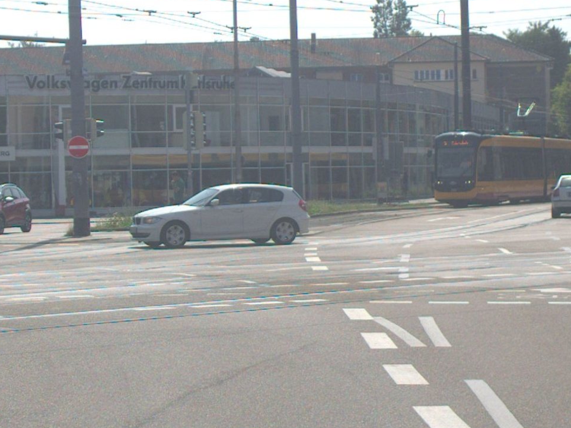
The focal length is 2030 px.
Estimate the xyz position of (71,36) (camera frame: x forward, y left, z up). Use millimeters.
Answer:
(55436, 5858, 4831)

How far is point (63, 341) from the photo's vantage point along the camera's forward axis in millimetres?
19101

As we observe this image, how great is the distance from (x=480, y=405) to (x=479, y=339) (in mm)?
4975

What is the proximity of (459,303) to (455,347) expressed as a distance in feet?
17.0

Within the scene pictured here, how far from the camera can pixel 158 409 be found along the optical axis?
1404cm

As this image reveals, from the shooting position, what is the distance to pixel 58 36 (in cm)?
5570

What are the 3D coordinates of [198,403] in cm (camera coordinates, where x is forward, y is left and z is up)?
(1449, 62, -135)

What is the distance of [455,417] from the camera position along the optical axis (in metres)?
13.7

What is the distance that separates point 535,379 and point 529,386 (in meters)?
0.42

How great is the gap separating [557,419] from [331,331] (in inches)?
258

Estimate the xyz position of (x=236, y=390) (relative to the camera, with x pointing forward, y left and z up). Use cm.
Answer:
(1533, 37, -133)

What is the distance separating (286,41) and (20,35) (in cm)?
1350

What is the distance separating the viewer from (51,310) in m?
23.3

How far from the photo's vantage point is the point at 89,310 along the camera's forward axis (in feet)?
75.9

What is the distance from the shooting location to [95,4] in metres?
55.3

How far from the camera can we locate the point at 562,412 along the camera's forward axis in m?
14.0

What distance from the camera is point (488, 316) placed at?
2206 centimetres
